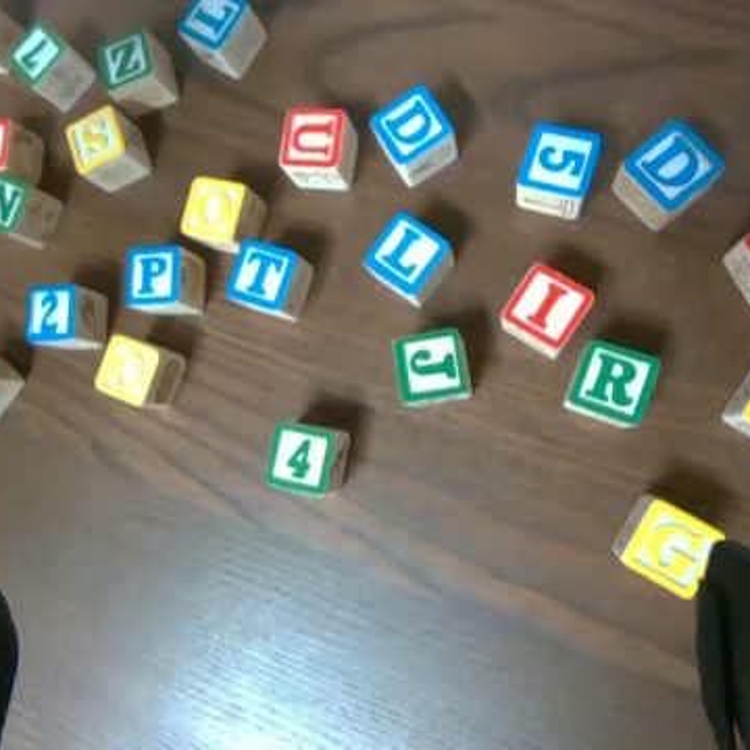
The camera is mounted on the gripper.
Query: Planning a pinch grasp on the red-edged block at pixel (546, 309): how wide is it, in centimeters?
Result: Approximately 2.9 cm
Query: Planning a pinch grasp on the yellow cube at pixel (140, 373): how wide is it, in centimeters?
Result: Approximately 4.0 cm
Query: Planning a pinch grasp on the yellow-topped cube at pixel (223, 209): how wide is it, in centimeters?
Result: Approximately 3.9 cm
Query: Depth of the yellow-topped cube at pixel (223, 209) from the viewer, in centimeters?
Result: Approximately 33.8 cm
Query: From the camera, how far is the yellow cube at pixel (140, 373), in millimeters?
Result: Approximately 340 mm
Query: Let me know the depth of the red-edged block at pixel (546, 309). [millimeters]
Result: Approximately 292 mm
